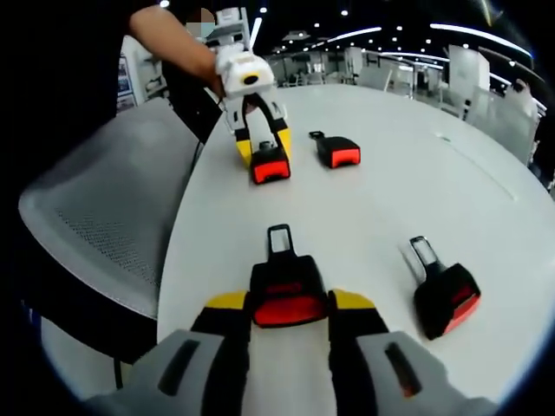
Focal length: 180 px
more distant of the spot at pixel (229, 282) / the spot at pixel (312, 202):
the spot at pixel (312, 202)
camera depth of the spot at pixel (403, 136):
33.0 centimetres
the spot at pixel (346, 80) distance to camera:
397.0 centimetres
